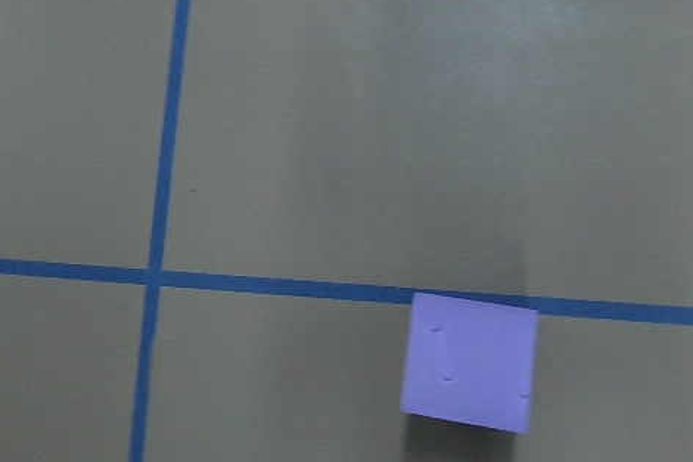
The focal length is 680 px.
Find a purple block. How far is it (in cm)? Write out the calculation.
Location: (472, 350)
Endpoints: (408, 353), (533, 372)
Apparent size = √((533 - 408)² + (372 - 353)²) = 126 px
Actual size ≈ 6.2 cm
Distance from the camera = focal length × actual size / apparent size = 680 × 6.2 / 126 = 33.5 cm
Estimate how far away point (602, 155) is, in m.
0.394
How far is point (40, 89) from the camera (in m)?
0.462
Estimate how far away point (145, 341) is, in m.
0.431
